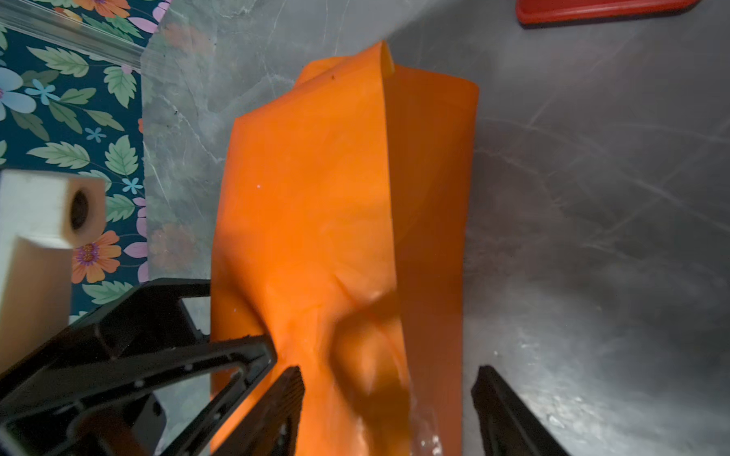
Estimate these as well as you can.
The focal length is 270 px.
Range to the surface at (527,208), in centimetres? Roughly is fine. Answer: 12
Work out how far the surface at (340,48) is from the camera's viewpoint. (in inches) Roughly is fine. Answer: 8
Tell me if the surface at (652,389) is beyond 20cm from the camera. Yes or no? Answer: No.
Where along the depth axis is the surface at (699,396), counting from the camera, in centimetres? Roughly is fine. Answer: 9
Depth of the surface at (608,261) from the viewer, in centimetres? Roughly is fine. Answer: 10
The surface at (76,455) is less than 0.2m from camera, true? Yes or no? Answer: Yes.
